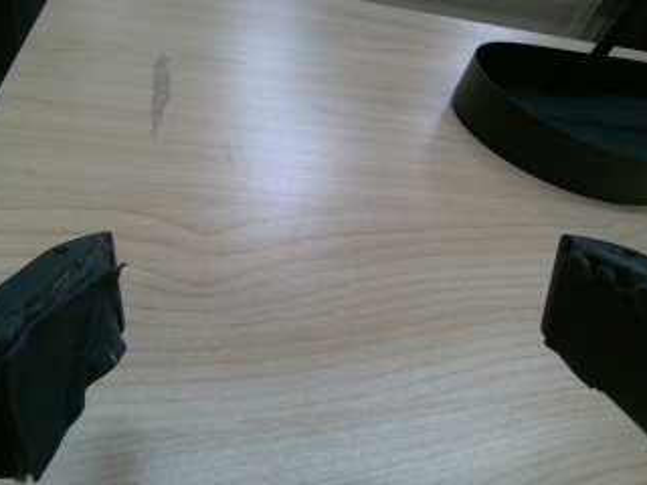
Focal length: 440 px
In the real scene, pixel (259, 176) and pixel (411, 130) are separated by 12.5 centimetres, point to point.
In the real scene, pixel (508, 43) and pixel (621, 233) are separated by 16.7 centimetres, point to point.
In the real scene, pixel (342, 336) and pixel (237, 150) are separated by 12.3 centimetres, point to point.
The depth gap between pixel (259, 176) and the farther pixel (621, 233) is 4.8 centimetres.
